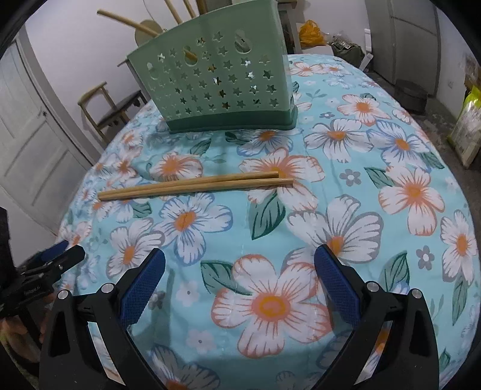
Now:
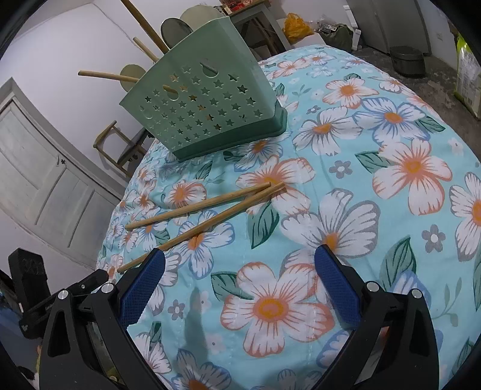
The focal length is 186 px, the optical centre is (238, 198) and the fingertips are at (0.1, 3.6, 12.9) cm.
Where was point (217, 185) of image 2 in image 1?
[216, 165]
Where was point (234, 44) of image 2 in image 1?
[277, 28]
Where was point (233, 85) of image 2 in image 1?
[260, 67]
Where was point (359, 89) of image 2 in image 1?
[374, 110]
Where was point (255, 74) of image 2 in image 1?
[284, 64]
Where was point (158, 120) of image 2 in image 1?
[163, 83]
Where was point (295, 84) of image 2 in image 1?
[310, 86]
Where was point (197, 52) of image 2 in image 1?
[236, 22]
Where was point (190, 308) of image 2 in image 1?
[173, 298]
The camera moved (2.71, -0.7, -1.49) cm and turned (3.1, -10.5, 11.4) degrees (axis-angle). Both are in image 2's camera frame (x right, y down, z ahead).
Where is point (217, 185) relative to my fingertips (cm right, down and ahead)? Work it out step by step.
Same point in image 1: (216, 165)
Lens distortion: small
Without the rotation = (216, 165) rotated by (-3.1, 10.5, -11.4) degrees = (245, 177)
Disparity in x = 245 − 217 = 28 px
Pixels from centre = 245 − 238 = 7 px
Depth = (focal length × move right − pixels from centre × move ahead) / disparity = (186 × 2.71 − 7 × (-1.49)) / 28 = (504.06 − (-10.43)) / 28 = 514.49 / 28 = 18.4 cm
Right of the camera = (x − centre x) × depth / focal length = (217 − 238) × 18.4 / 186 = -2.1 cm
Down from the camera = (y − centre y) × depth / focal length = (185 − 198) × 18.4 / 186 = -1.3 cm
Offset = (right, down, depth) − fingertips = (-2.1, -1.3, 18.4) − (0.1, 3.6, 12.9) = (-2.2, -4.9, 5.5) cm
Would the fingertips close on that exact spot? no
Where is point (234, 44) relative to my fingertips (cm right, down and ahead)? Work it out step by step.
Same point in image 1: (277, 28)
Lens distortion: significant, but it mostly cancels in the depth
Without the rotation = (277, 28) rotated by (-3.1, 10.5, -11.4) degrees = (277, 32)
Disparity in x = 277 − 234 = 43 px
Pixels from centre = 277 − 238 = 39 px
Depth = (focal length × move right − pixels from centre × move ahead) / disparity = (186 × 2.71 − 39 × (-1.49)) / 43 = (504.06 − (-58.11)) / 43 = 562.17 / 43 = 13.1 cm
Right of the camera ≈ -0.3 cm
Down from the camera ≈ -14.6 cm
Offset = (right, down, depth) − fingertips = (-0.3, -14.6, 13.1) − (0.1, 3.6, 12.9) = (-0.4, -18.2, 0.2) cm
Would the fingertips close on that exact spot? no
